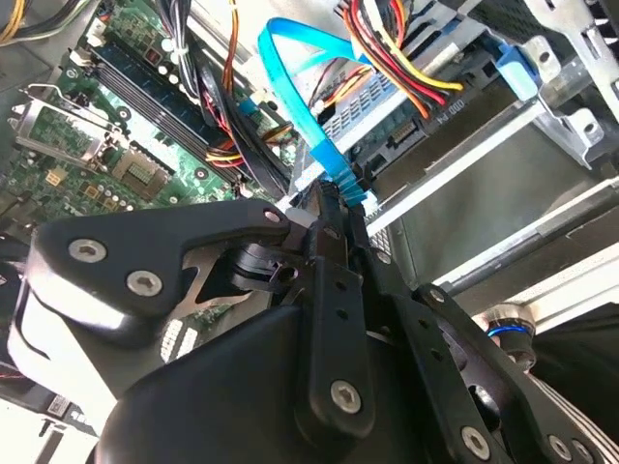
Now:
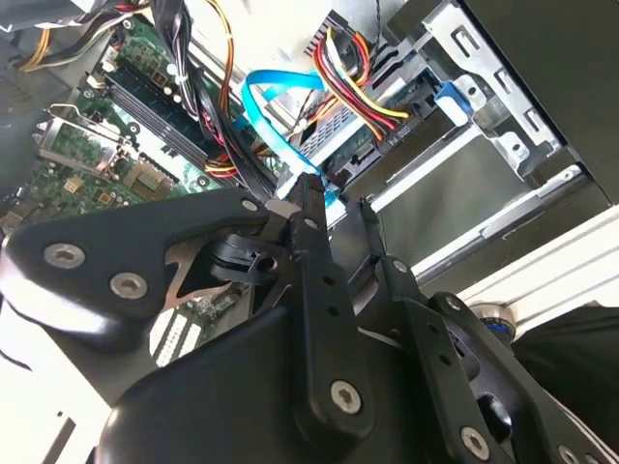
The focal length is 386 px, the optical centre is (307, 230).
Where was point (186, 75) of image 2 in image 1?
[186, 48]
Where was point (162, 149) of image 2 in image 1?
[156, 137]
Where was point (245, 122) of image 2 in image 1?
[252, 106]
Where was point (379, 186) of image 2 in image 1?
[417, 174]
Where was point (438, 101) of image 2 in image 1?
[502, 68]
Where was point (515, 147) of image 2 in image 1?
[588, 128]
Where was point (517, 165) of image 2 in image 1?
[586, 150]
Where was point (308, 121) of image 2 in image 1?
[324, 103]
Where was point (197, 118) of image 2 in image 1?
[197, 100]
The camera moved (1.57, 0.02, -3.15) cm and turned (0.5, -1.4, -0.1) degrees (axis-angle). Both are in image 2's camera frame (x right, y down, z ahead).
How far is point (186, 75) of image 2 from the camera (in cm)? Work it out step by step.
Same point in image 1: (186, 48)
Lens distortion: small
Without the rotation = (186, 48) rotated by (-0.5, 1.4, 0.1) degrees = (197, 53)
Disparity in y = 53 - 75 = -22 px
Pixels from centre = 53 - 230 = -177 px
Depth = (focal length * move down - pixels from centre * move ahead) / disparity = (386 * 0.02 - (-177) * (-3.15)) / (-22) = (7.72 - 557.55) / (-22) = -549.83 / (-22) = 25.0 cm
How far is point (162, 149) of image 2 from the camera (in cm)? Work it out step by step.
Same point in image 1: (156, 137)
Lens distortion: small
Without the rotation = (156, 137) rotated by (-0.5, 1.4, 0.1) degrees = (167, 141)
Disparity in y = 141 - 149 = -8 px, too small to triangulate
Depth by eye ≈ 34.5 cm
